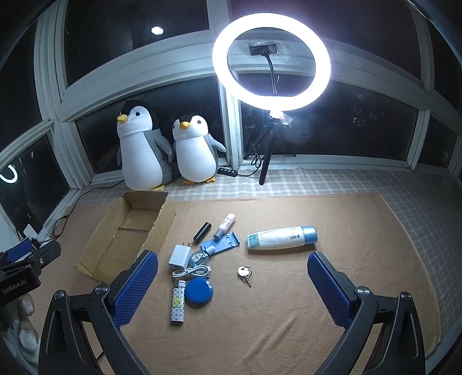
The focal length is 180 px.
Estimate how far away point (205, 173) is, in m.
0.522
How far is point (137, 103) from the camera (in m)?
0.422
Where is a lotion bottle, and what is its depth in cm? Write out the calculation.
Position in the image: (281, 237)
Opposite edges: (280, 227), (283, 249)
Apparent span = √((283 − 280)² + (249 − 227)²) = 22 px
Real span ≈ 4.4 cm
Depth = focal length × real span ÷ apparent span = 180 × 4.4 ÷ 22 = 36.0 cm
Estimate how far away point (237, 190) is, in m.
0.509
